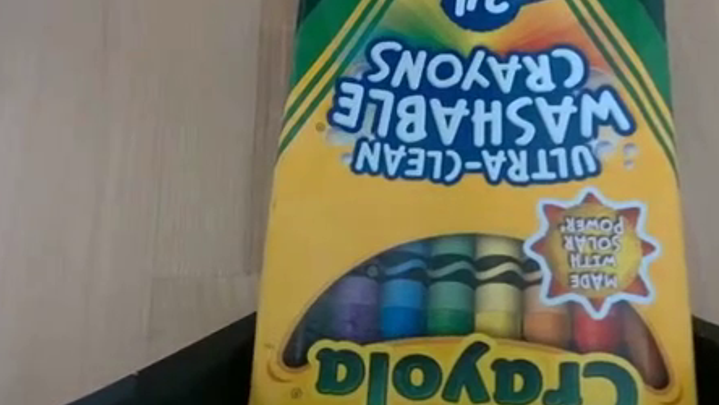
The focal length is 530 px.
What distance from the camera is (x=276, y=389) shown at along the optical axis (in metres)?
0.081

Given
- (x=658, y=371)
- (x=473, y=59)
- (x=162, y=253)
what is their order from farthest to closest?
1. (x=162, y=253)
2. (x=473, y=59)
3. (x=658, y=371)

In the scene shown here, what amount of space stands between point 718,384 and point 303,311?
0.068 metres

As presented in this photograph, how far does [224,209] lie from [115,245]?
25mm

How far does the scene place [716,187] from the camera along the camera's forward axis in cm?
11.3

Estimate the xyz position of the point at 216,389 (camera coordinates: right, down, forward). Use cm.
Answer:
(-2.1, 2.8, 8.0)

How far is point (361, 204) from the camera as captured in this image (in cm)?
9.0

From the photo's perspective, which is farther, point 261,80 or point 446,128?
point 261,80

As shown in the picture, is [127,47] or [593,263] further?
[127,47]

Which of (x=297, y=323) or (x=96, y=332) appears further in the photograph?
(x=96, y=332)

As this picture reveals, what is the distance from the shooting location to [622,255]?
0.082 meters

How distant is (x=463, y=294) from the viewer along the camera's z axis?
83 mm

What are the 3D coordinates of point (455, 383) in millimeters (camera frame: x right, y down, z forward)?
(15, 28, 78)

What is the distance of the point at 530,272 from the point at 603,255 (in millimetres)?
13

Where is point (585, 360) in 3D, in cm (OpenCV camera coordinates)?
(3.5, 2.4, 7.7)

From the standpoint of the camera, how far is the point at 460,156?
0.092 metres

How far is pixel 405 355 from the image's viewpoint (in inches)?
3.18

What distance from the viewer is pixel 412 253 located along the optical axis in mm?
87

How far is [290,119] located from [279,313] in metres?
0.035

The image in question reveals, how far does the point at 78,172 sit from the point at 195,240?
33mm

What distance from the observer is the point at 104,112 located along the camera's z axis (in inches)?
5.24

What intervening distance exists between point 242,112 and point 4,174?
0.057 metres

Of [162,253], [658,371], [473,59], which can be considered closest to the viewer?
[658,371]
